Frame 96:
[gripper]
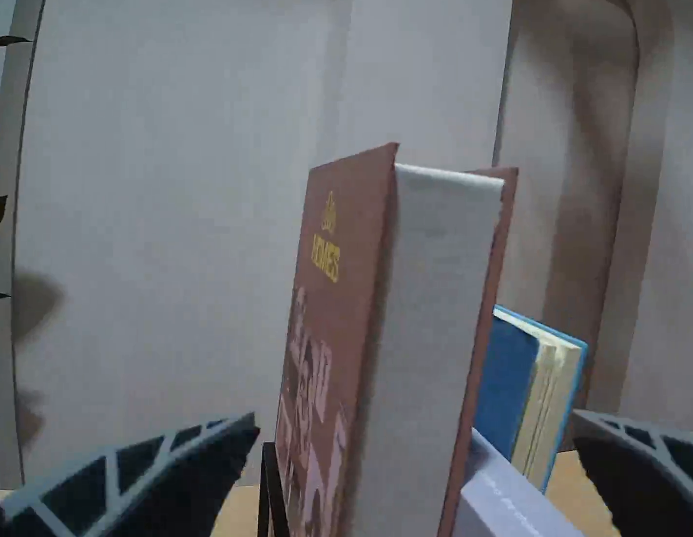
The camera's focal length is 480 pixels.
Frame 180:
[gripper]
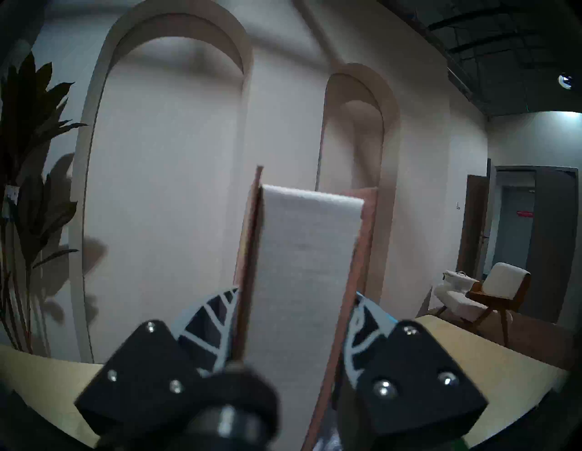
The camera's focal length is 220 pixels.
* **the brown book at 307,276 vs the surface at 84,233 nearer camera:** the brown book at 307,276
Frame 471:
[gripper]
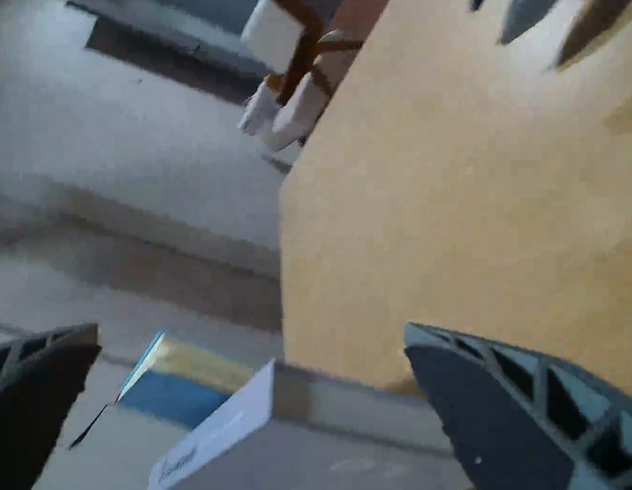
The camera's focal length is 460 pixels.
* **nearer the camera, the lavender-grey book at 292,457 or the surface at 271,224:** the lavender-grey book at 292,457
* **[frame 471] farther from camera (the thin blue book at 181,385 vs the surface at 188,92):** the surface at 188,92
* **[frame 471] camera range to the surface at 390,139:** 0.6 m
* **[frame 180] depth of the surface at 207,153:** 1.3 m
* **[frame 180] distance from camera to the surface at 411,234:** 1.9 m
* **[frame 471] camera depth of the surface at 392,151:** 0.6 m
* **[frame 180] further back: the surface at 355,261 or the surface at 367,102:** the surface at 367,102
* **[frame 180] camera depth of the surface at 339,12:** 1.4 m
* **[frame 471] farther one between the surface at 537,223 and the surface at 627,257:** the surface at 537,223
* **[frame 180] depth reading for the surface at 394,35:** 1.6 m
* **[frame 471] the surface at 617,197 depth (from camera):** 0.3 m
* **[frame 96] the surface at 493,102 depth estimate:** 1.4 m
